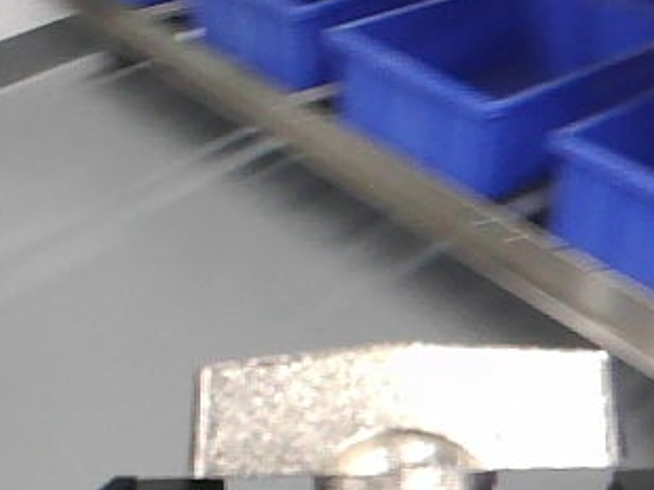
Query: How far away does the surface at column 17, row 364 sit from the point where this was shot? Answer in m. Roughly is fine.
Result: 1.8
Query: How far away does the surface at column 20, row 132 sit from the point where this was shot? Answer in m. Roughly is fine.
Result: 2.4
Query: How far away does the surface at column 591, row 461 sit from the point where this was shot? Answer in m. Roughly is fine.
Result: 0.1
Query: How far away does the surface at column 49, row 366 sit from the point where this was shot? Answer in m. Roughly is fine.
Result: 1.8
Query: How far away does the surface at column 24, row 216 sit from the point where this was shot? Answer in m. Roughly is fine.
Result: 2.2
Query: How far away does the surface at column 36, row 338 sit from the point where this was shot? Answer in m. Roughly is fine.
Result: 1.8
